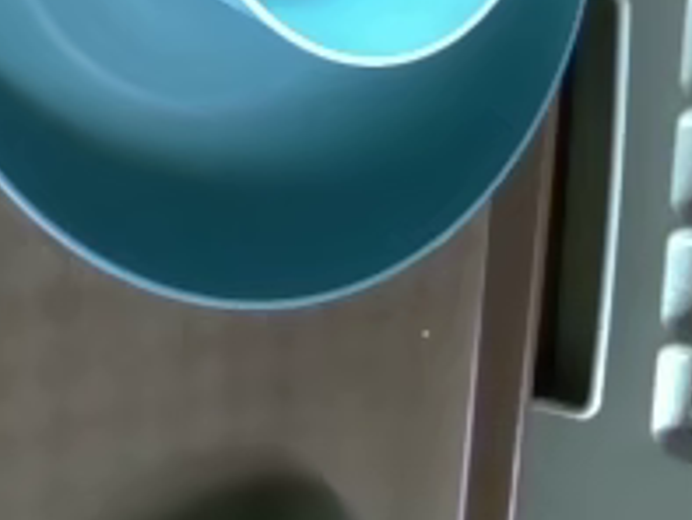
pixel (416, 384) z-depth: 15.2 inches.
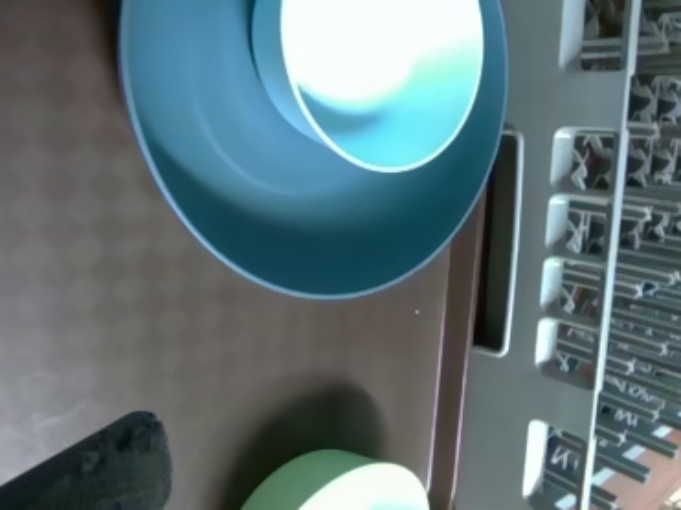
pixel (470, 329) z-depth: 16.0 inches.
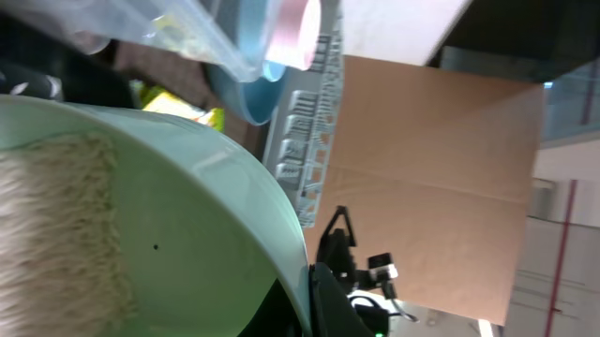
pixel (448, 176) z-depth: 40.7 inches.
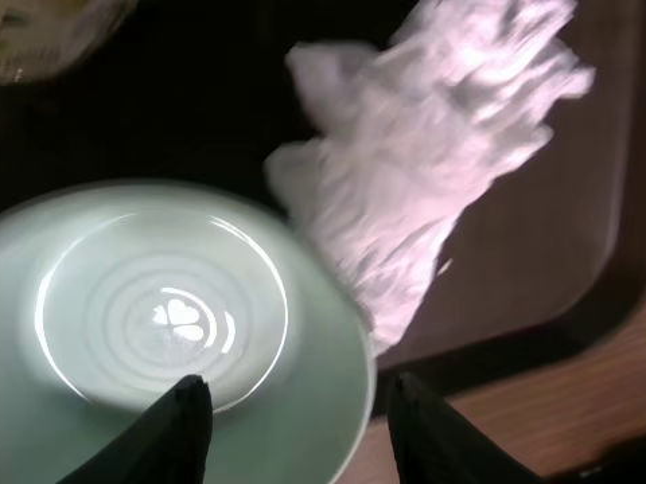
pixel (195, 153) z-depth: 5.5 inches.
